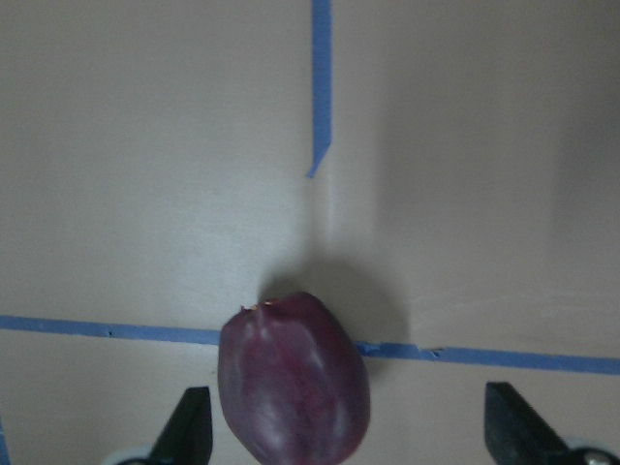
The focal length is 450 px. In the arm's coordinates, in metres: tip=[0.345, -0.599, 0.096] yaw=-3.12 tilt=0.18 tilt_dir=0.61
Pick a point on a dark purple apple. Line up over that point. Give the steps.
Dark purple apple: pixel (292, 370)
Going straight down, the gripper lands at: (358, 298)
Gap right in the picture: about -0.028 m
Gap up in the picture: about -0.018 m
Picture right, in the arm's axes = (cos(yaw), sin(yaw)) = (cos(-3.12), sin(-3.12)) = (-1.000, -0.022)
Picture up, in the arm's axes = (-sin(yaw), cos(yaw)) = (0.022, -1.000)
Move = gap right * picture right + gap up * picture up = -0.028 * (-1.000, -0.022) + (-0.018) * (0.022, -1.000) = (0.028, 0.019) m
Goal = tip + move = (0.345, -0.599) + (0.028, 0.019) = (0.373, -0.580) m
Distance to move = sqrt(0.028^2 + 0.019^2) = 0.034 m
Lined up already (within 0.02 m)? 0.034 >= 0.02, so no
